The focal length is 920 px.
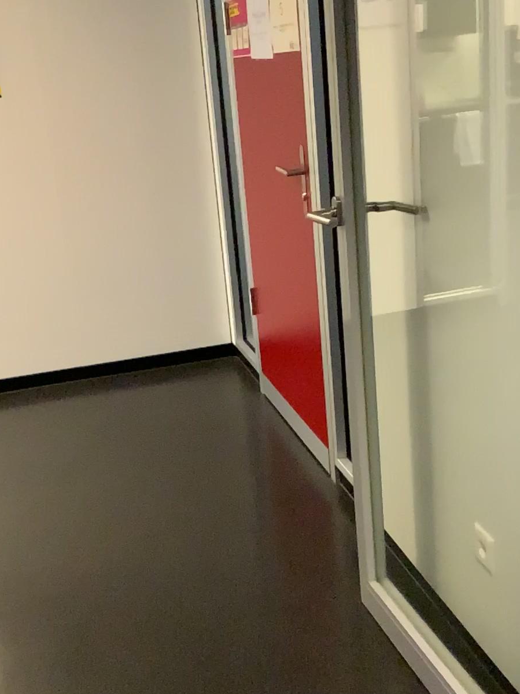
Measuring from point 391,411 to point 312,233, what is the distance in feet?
2.21

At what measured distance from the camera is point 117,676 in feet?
7.29

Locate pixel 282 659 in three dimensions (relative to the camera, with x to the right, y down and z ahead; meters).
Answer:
(0.05, 0.76, 2.24)

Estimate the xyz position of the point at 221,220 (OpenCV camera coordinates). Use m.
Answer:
(-0.18, -0.60, 4.36)

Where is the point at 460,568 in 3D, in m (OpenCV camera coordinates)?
(0.46, 0.51, 2.13)

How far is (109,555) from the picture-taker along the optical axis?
280 cm

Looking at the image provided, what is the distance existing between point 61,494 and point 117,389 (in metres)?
1.07

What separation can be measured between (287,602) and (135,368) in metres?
2.19

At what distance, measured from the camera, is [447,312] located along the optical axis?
2034 millimetres

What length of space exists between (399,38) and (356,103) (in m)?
0.17

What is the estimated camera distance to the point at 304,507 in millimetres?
2984

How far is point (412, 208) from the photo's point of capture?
7.09ft

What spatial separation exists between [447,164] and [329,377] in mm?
1189

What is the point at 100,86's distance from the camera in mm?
4123

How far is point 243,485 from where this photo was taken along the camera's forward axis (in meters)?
3.18

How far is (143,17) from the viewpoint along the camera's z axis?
4091 millimetres

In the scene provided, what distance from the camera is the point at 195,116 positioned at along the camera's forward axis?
4286 mm
